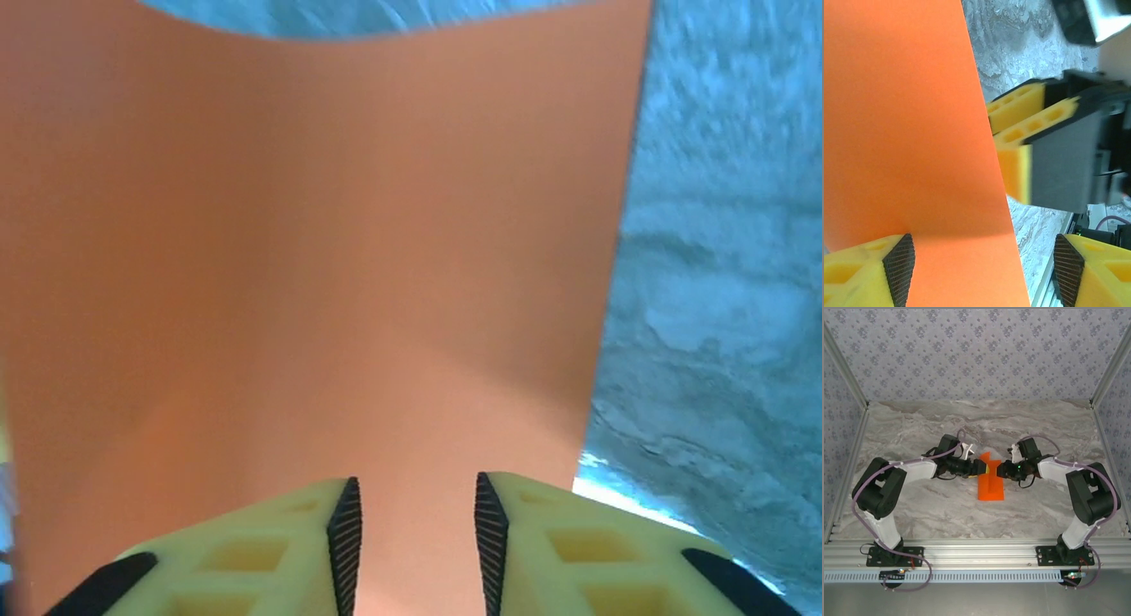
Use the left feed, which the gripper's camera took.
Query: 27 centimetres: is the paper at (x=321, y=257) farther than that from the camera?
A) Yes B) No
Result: B
